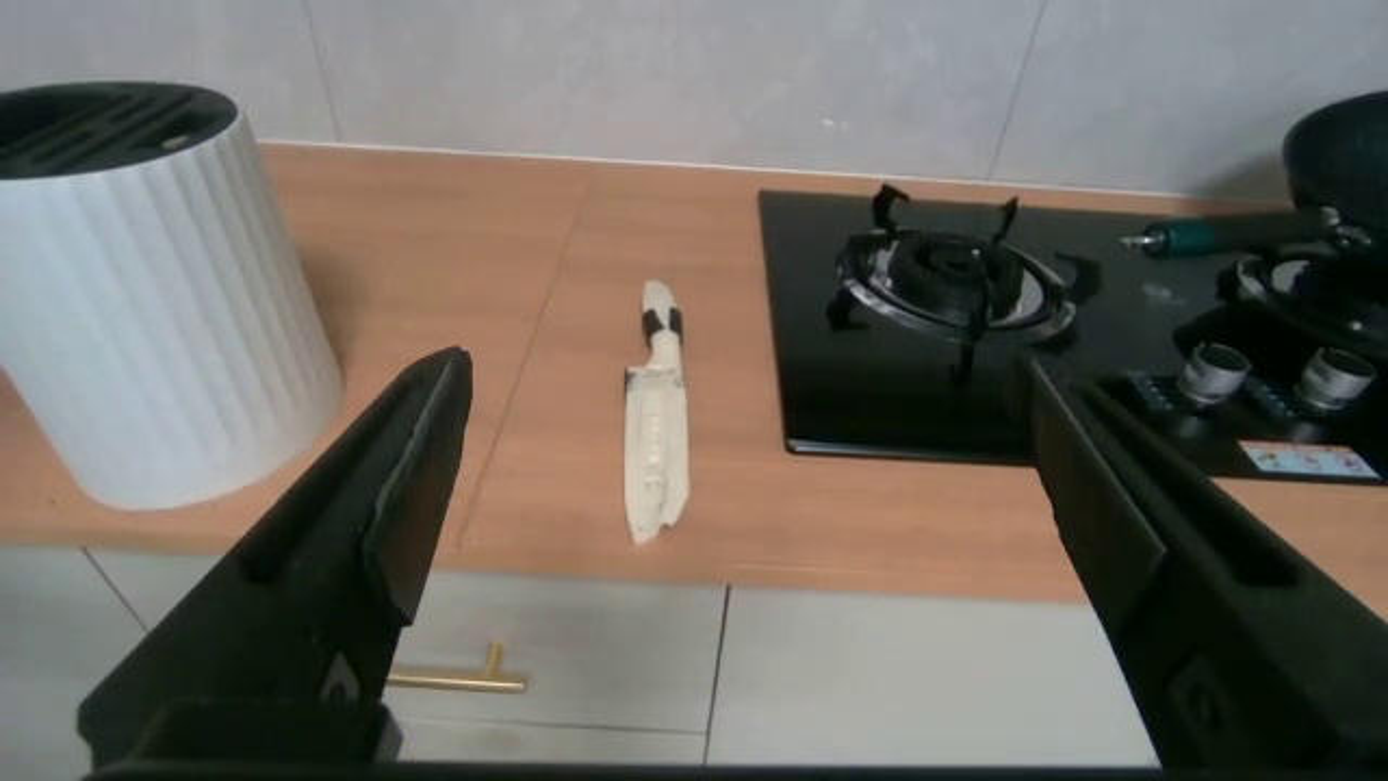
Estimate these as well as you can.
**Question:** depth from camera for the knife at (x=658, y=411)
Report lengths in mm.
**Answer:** 455 mm.

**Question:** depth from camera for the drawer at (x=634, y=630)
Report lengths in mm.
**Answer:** 495 mm.

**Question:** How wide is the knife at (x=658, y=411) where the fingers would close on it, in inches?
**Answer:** 1.5 in.

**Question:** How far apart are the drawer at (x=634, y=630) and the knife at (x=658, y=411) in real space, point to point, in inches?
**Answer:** 6.4 in.

